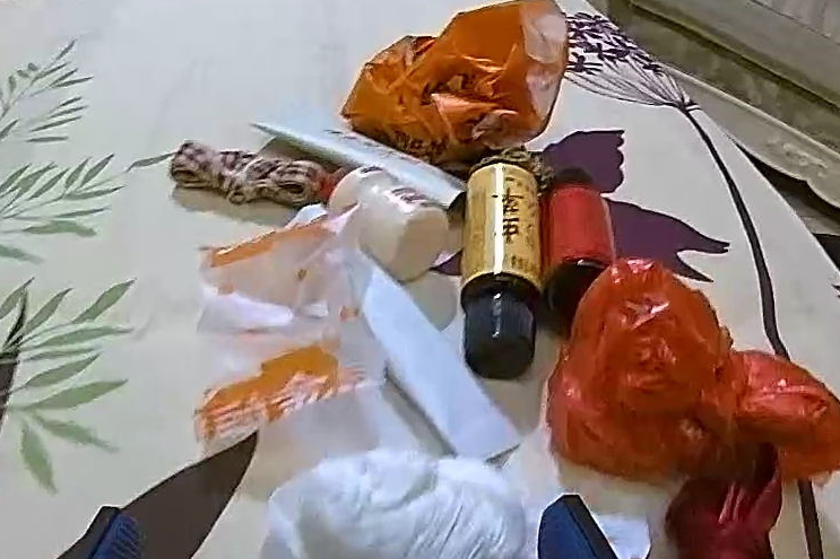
Question: Which way must the red plastic bag at (681, 386) move to reach the gold bottle at (500, 251), left or right?
[a] right
[b] left
Answer: [b]

Question: In this image, would the orange bag at (455, 81) be right or left of the red plastic bag at (681, 386)?
[a] right
[b] left
Answer: [b]

Question: Compared to the red plastic bag at (681, 386), does the white crumpled wad lie to the left or the right in this wrist-camera image?
[a] right
[b] left
Answer: [b]

